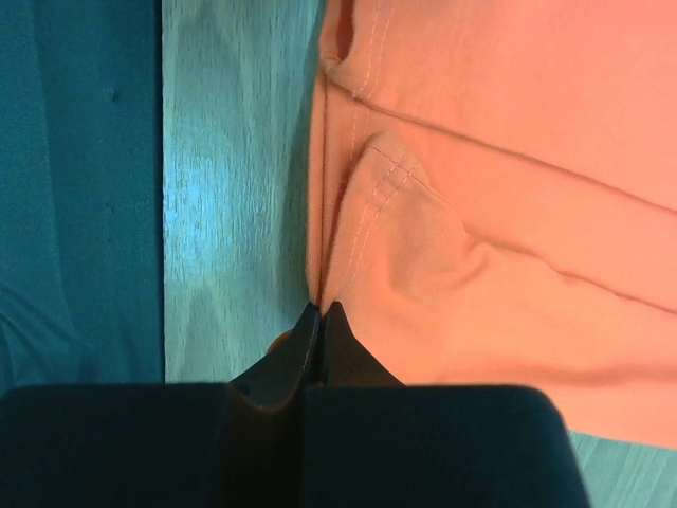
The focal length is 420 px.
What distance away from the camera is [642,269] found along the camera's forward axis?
204mm

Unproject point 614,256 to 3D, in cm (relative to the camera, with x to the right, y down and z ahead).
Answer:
(13.2, 0.0, 19.9)

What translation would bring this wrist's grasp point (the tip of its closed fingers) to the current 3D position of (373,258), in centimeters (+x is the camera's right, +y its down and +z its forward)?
(1.9, -1.9, 2.7)

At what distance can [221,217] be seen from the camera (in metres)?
0.172

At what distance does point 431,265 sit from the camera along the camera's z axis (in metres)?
0.182

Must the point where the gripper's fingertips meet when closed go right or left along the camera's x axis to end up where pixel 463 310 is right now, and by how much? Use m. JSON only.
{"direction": "right", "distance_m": 0.062}

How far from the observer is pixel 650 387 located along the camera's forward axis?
0.216 meters

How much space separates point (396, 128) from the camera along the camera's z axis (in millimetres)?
167

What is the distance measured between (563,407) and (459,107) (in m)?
0.164

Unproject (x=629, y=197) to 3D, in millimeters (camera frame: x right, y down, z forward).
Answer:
(133, -27, 190)

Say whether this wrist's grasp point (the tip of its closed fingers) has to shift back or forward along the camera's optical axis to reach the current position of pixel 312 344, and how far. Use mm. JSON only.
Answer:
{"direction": "back", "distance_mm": 44}

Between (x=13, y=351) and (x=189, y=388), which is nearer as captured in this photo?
(x=189, y=388)

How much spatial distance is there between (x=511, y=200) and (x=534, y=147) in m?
0.024

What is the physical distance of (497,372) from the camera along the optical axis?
21.0cm

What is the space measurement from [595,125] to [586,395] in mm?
134

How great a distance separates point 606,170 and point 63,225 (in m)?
0.230

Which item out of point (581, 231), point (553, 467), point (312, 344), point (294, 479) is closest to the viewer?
point (553, 467)

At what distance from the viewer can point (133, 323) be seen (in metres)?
0.184

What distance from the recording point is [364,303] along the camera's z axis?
18.4 centimetres

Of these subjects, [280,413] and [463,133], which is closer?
[280,413]

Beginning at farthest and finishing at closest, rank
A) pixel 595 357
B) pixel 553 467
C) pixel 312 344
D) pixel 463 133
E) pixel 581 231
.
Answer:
pixel 595 357 > pixel 581 231 > pixel 463 133 > pixel 312 344 > pixel 553 467

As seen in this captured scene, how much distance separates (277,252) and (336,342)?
8.4 centimetres

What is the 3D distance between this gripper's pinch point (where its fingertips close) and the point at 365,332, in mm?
48

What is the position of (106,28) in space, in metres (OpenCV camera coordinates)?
(-0.081, -0.079, 0.142)

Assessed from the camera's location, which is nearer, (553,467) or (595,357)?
(553,467)

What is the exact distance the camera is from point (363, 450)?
31mm

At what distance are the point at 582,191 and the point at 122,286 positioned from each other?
0.206m
